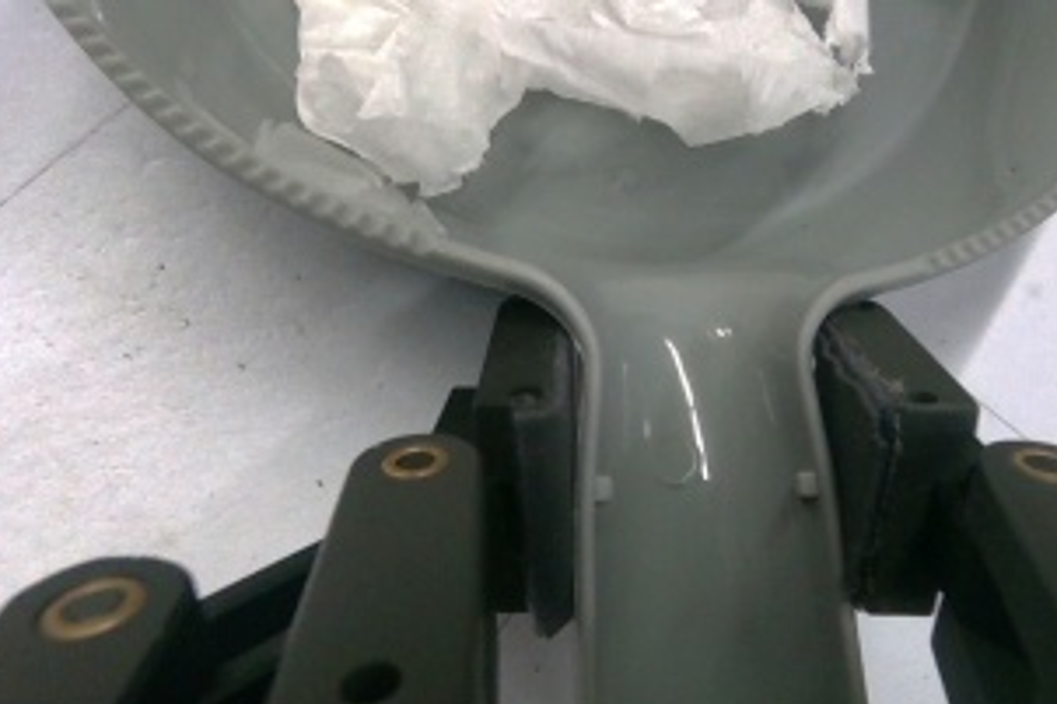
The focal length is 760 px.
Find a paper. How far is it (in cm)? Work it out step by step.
Position in the image: (418, 68)
Endpoints: (299, 98), (845, 98)
Size in pixels = 845 - 299 = 546 px
True size ~ 7.9 cm
Depth = focal length * true size / size in pixels = 760 * 7.9 / 546 = 11.0 cm
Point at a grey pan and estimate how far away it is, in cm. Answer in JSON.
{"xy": [691, 253], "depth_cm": 11.0}
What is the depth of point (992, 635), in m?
0.07
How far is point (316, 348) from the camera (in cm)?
10.8
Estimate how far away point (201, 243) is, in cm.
10.9
